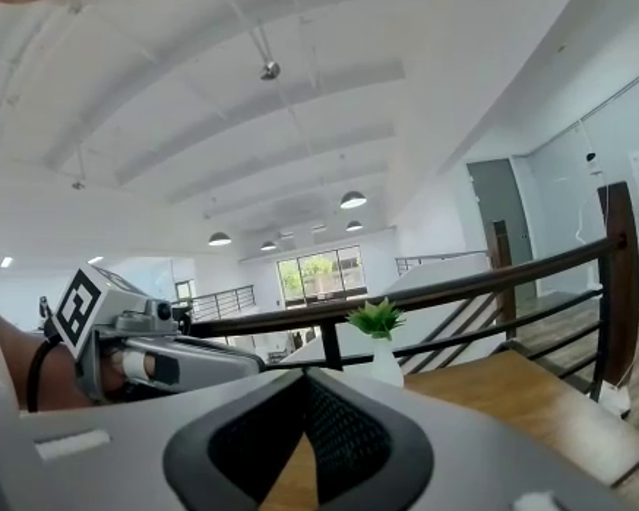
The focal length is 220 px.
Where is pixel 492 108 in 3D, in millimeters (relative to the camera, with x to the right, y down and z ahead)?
(1500, -1278, 1457)

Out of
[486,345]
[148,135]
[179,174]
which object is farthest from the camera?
[179,174]

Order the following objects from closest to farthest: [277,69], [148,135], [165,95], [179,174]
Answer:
[277,69], [165,95], [148,135], [179,174]

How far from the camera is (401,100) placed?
3343 mm

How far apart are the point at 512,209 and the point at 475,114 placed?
7.121ft

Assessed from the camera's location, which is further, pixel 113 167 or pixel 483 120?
pixel 113 167

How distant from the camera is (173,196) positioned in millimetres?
4696

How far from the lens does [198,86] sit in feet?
7.80

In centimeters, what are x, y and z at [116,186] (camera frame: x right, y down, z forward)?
(-423.8, -150.7, 352.6)

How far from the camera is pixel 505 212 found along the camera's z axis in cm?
298.9

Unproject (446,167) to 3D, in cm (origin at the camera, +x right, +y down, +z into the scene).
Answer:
(180.9, -126.1, 282.3)

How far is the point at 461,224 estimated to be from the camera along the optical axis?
311.6 centimetres

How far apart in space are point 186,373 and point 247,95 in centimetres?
379.6

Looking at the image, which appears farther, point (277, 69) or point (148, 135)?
point (148, 135)

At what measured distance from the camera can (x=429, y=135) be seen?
279.0cm

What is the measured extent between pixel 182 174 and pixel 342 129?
134.59 inches

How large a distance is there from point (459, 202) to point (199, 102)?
4227mm

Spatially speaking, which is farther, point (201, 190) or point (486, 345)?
point (201, 190)

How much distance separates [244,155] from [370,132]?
2.60 metres

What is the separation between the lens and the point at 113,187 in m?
3.47

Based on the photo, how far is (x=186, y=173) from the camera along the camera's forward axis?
4.08 m

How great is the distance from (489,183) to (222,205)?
5861 millimetres

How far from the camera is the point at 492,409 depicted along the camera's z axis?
16.41 inches
